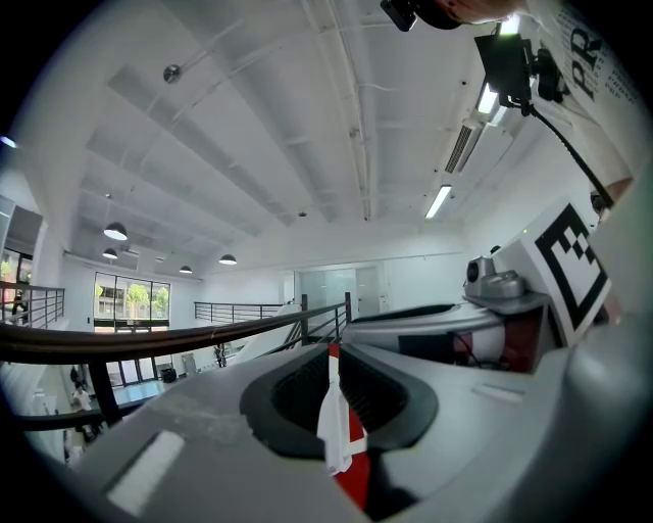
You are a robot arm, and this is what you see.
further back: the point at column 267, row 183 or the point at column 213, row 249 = the point at column 213, row 249
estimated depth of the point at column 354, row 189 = 3.37 m
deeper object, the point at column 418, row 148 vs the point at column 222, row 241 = the point at column 222, row 241
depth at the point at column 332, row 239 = 4.61 m
